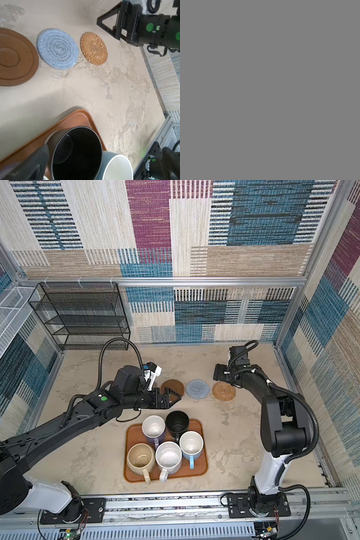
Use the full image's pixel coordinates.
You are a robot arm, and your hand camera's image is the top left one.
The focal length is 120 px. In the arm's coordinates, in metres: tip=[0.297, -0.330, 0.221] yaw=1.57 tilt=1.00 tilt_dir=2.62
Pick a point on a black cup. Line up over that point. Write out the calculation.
Black cup: pixel (77, 161)
Going straight down, the gripper lands at: (59, 145)
Error right in the picture ≈ 0.062 m
Error up in the picture ≈ -0.035 m
Picture right, in the arm's axes = (cos(yaw), sin(yaw)) = (cos(1.57), sin(1.57)) = (0.001, 1.000)
Picture up, in the arm's axes = (-sin(yaw), cos(yaw)) = (-1.000, 0.001)
Move = error right × picture right + error up × picture up = 0.062 × (0.001, 1.000) + (-0.035) × (-1.000, 0.001) = (0.035, 0.062) m
Goal = tip + move = (0.297, -0.330) + (0.035, 0.062) = (0.332, -0.268) m
Length of the move = √(0.035² + 0.062²) = 0.071 m
Lined up already (within 0.02 m)? 0.071 ≥ 0.02, so no
